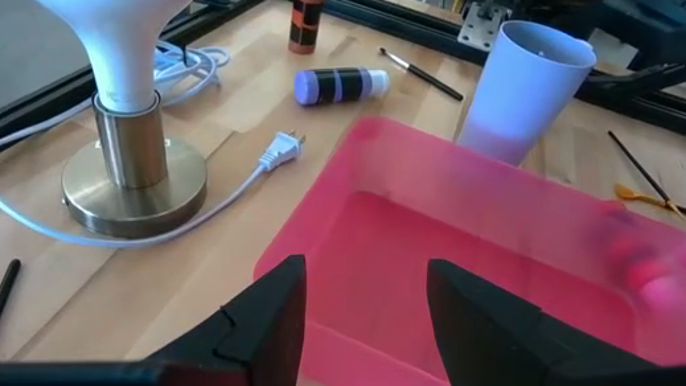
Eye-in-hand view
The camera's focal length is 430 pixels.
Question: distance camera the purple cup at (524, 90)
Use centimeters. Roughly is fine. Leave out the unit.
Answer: 34

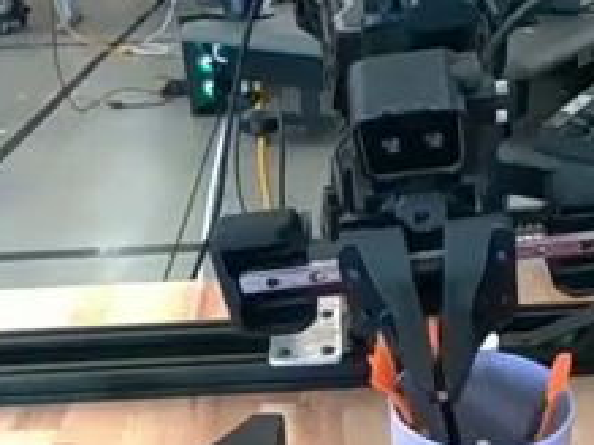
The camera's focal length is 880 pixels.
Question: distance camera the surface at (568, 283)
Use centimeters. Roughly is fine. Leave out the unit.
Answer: 40

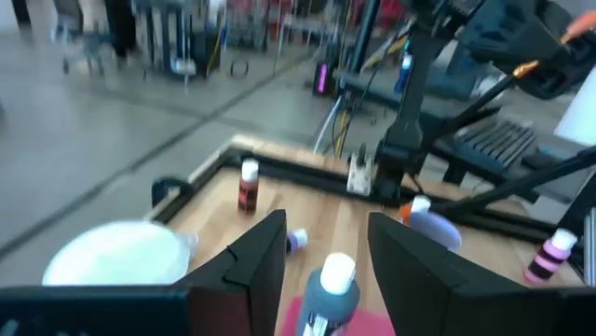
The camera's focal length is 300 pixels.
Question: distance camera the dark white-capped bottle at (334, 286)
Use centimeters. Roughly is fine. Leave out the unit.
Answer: 25

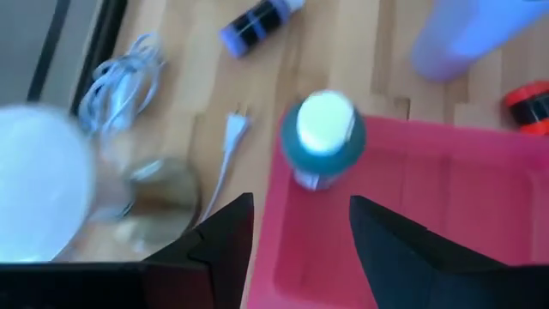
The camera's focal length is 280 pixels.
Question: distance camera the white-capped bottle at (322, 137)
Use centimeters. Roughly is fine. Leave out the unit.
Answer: 13

